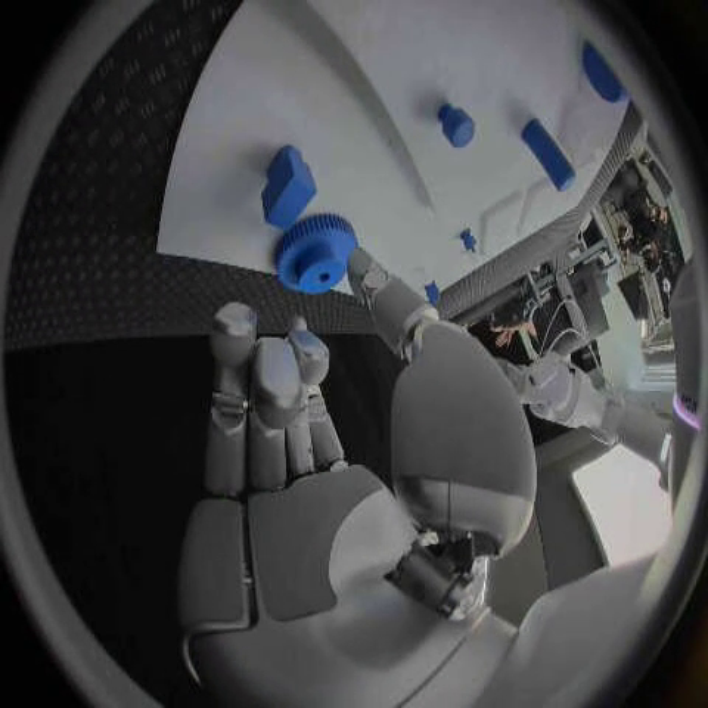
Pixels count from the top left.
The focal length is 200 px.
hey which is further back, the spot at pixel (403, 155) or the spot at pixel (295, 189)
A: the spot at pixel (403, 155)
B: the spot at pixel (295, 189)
A
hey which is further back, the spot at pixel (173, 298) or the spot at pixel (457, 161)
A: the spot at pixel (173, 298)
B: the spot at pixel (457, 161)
A
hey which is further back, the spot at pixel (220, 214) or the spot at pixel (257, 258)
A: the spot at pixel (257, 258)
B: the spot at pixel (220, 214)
A
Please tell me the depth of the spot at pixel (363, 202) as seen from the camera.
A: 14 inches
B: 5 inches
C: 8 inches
B
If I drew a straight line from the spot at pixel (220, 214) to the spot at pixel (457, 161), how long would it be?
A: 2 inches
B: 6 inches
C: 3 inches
B
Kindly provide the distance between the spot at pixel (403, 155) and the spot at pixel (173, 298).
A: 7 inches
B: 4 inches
A
